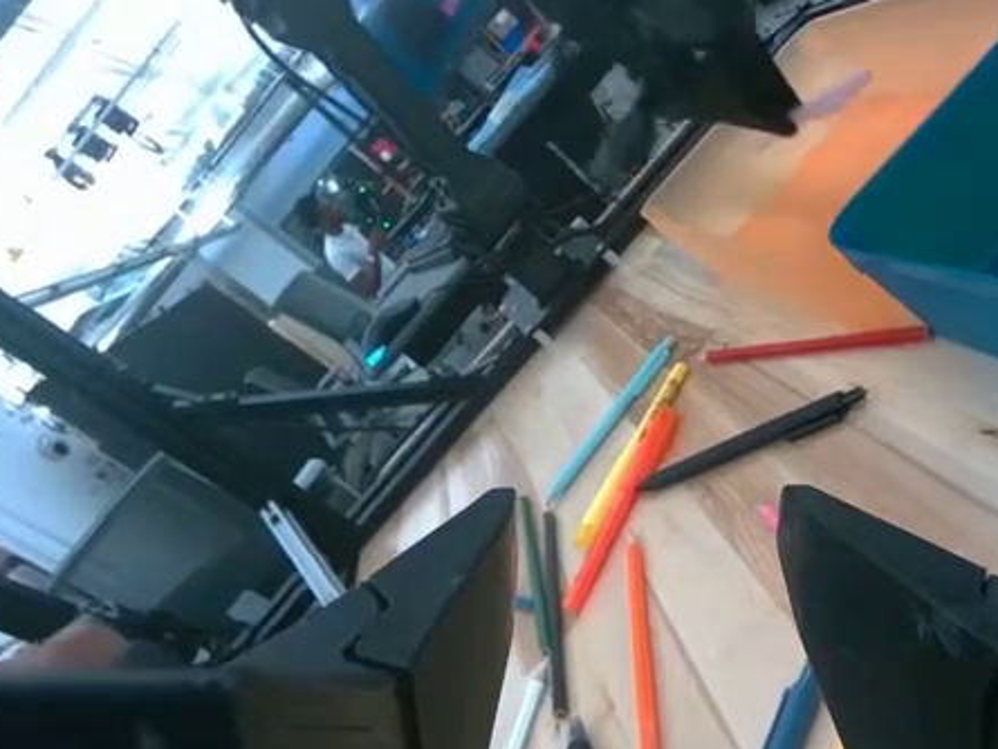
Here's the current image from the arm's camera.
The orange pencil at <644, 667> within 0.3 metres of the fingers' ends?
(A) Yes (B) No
A
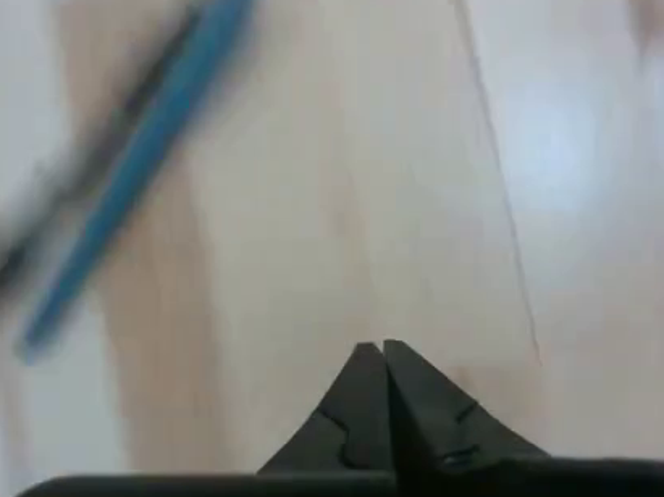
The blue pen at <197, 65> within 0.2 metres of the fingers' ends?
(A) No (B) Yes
B
